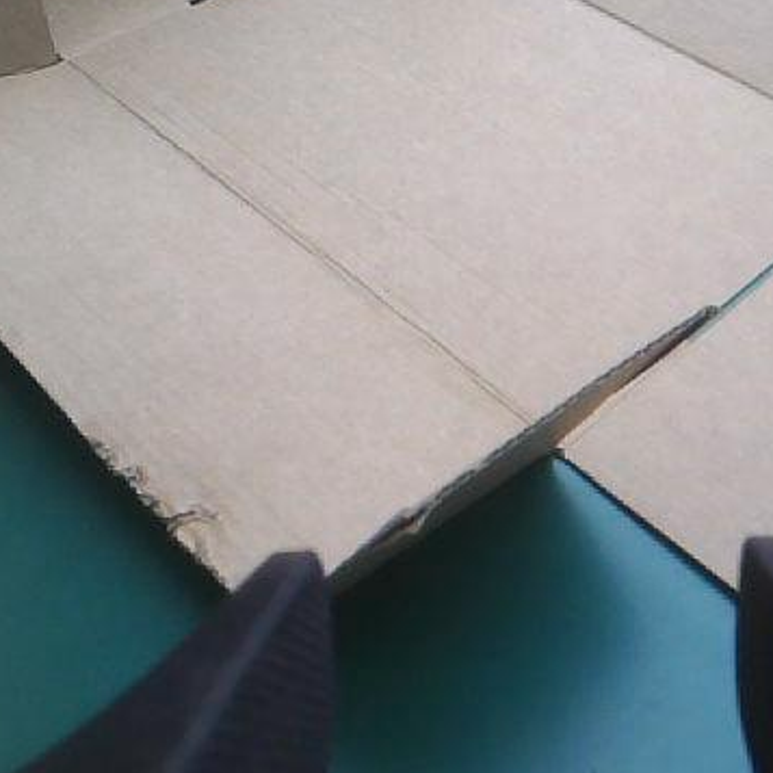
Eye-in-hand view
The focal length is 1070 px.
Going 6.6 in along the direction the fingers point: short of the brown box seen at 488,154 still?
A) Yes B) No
A) Yes
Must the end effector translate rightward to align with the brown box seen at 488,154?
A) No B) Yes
A) No
